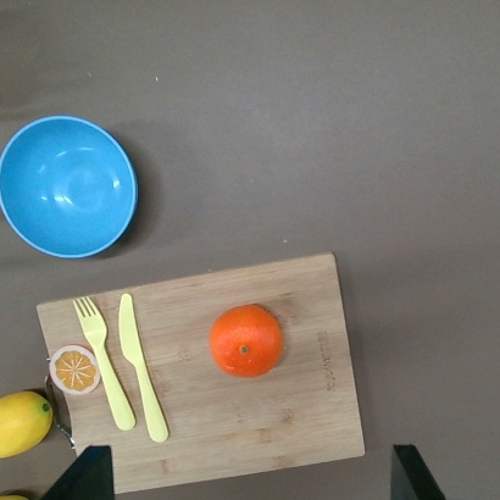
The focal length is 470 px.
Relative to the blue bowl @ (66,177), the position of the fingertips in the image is lower.
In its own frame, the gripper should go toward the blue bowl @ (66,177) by 22 centimeters left and 14 centimeters up.
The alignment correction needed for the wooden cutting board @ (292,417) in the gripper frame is 2 centimeters right and 13 centimeters down.
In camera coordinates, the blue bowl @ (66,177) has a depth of 50 centimeters.
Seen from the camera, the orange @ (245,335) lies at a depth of 47 centimeters.
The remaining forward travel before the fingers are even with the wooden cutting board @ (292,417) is 37 centimeters.
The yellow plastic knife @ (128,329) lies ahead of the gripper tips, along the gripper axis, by 35 centimeters.
